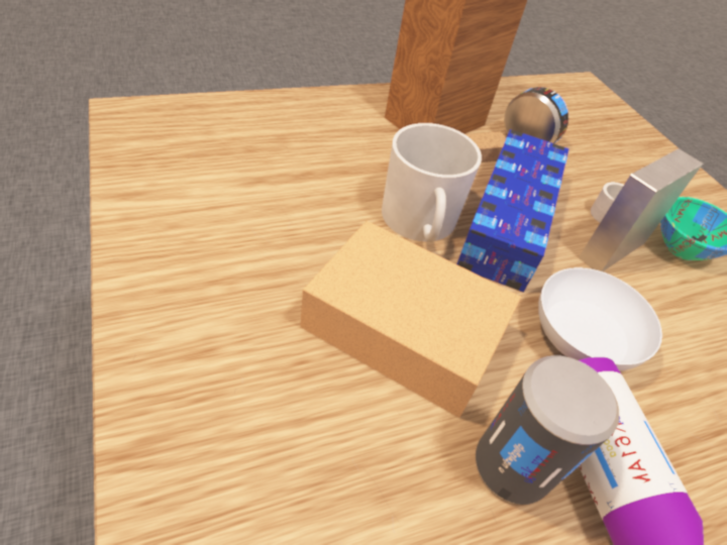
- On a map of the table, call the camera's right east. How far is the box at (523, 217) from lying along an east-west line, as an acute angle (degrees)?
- 68 deg.
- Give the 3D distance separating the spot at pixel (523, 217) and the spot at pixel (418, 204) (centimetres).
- 11 cm.
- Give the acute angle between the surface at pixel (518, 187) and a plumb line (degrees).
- 90 deg.
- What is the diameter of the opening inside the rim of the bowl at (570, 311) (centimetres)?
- 12 cm.
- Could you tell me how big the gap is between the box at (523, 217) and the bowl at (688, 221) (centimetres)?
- 13 cm.
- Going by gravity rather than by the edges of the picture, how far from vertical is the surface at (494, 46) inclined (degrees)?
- 0 deg.
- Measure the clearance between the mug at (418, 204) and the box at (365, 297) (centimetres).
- 4 cm.
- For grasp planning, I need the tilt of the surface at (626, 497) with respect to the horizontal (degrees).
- 51 deg.
